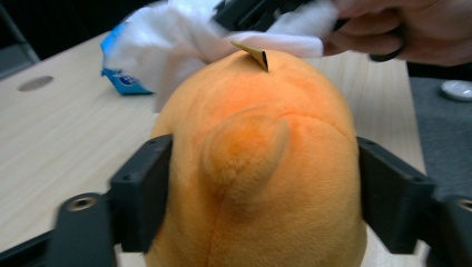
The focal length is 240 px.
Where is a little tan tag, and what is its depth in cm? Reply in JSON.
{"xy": [257, 53], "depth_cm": 9.8}
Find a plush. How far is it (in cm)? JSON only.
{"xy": [264, 200], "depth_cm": 6.7}
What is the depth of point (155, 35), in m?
0.120
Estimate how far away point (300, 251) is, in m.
0.065
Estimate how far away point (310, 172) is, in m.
0.069
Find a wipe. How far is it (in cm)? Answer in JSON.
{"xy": [170, 40], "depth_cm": 11.9}
